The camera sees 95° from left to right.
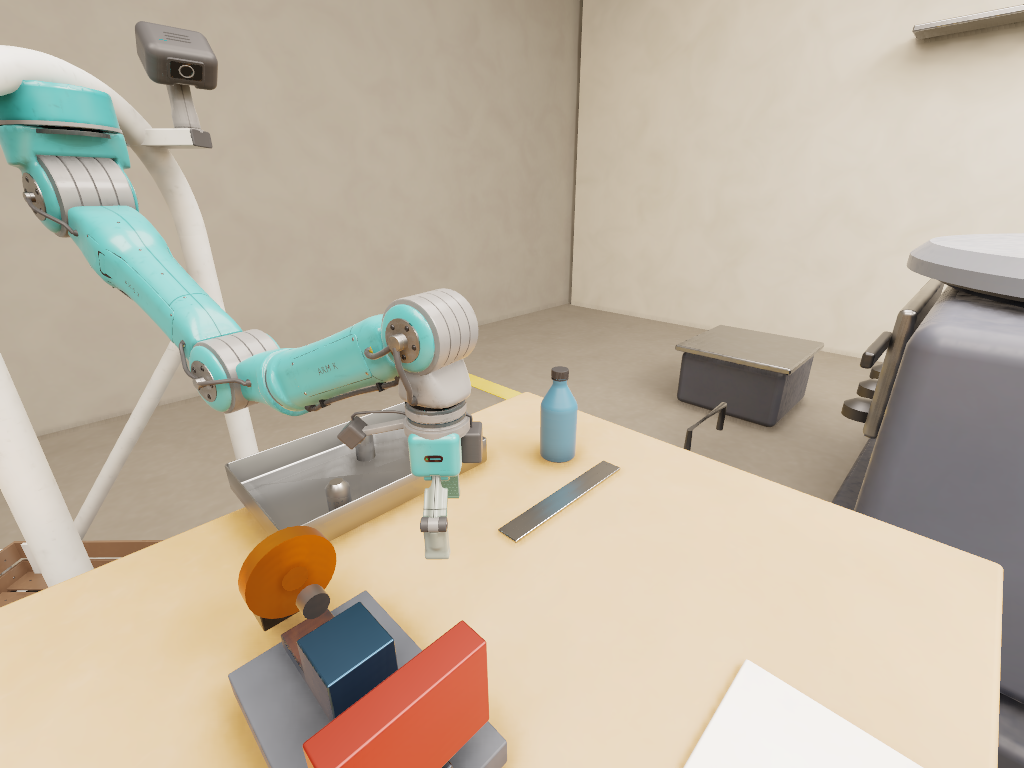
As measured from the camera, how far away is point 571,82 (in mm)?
4942

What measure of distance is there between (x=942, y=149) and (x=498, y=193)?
3389mm

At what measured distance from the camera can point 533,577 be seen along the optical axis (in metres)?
0.629

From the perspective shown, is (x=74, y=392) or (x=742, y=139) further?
(x=742, y=139)

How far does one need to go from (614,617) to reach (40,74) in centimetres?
111.1

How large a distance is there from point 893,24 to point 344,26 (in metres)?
3.760

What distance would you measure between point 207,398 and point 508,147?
455.9cm

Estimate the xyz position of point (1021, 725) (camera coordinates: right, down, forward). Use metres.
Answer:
(1.146, 0.768, 1.056)

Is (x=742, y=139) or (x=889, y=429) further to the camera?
(x=742, y=139)

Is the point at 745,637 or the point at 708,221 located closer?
the point at 745,637

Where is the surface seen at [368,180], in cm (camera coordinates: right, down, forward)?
(-112.1, -158.9, 366.8)

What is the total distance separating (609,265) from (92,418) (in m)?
4.624

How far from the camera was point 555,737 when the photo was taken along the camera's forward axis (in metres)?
0.444

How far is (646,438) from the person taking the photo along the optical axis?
38.80 inches

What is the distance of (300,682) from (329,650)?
103 millimetres

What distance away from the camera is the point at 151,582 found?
0.627 m

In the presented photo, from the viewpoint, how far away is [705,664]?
1.677 feet

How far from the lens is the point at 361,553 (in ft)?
2.213

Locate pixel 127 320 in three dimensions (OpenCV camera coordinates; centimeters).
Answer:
(-232.2, -38.4, 283.7)

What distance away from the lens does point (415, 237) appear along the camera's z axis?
4094 millimetres

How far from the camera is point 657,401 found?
3068mm

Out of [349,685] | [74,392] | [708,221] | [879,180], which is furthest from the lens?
[708,221]

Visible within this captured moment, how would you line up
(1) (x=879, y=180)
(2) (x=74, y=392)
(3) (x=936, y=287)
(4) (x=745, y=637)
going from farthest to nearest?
(1) (x=879, y=180)
(2) (x=74, y=392)
(3) (x=936, y=287)
(4) (x=745, y=637)
